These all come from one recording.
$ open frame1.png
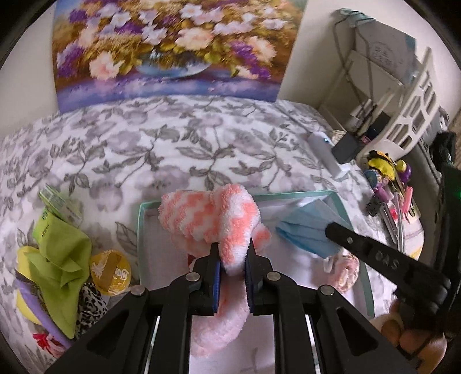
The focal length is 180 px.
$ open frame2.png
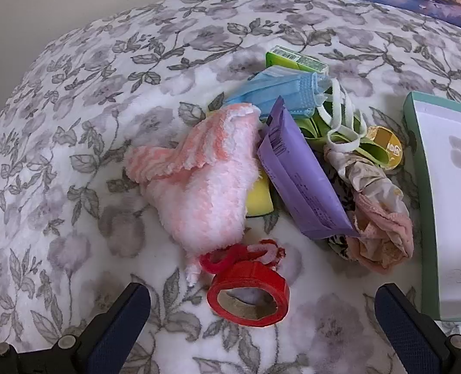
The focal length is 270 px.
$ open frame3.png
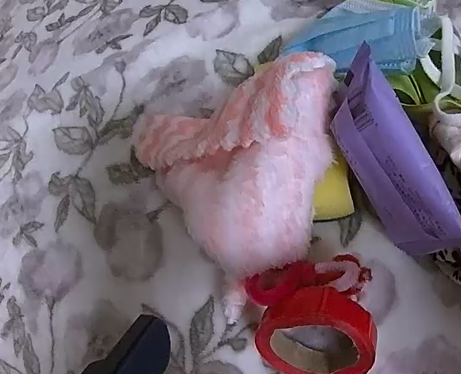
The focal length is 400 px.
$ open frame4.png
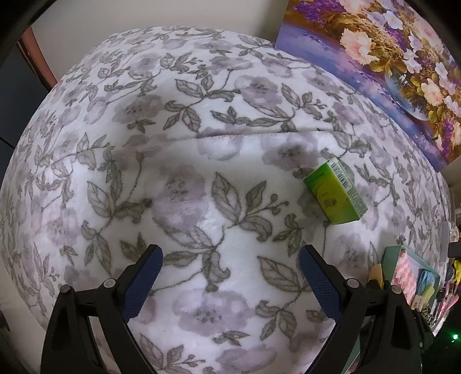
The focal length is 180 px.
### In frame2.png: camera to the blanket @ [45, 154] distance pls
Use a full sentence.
From where the picture was taken, the blanket @ [45, 154] is about 31.9 centimetres away.

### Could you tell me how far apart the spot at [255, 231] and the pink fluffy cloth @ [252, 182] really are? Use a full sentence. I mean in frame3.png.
A string stretched from the spot at [255, 231] to the pink fluffy cloth @ [252, 182] would measure 2.2 centimetres.

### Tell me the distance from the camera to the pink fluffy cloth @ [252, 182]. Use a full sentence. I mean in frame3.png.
The camera's distance to the pink fluffy cloth @ [252, 182] comes out to 17.3 centimetres.

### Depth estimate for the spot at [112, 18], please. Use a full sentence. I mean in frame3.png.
The depth at the spot at [112, 18] is 37.8 centimetres.

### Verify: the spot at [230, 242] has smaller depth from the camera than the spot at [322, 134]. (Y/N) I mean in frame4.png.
Y

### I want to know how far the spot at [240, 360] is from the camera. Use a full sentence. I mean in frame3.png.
The camera sees the spot at [240, 360] at a depth of 20.6 centimetres.

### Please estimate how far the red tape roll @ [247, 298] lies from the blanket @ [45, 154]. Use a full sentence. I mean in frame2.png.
A string stretched from the red tape roll @ [247, 298] to the blanket @ [45, 154] would measure 34.0 centimetres.

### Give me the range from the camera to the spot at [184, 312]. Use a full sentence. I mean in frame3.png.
The depth of the spot at [184, 312] is 22.7 centimetres.

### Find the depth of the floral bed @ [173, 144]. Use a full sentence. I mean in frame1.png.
The range from the camera to the floral bed @ [173, 144] is 27.3 centimetres.

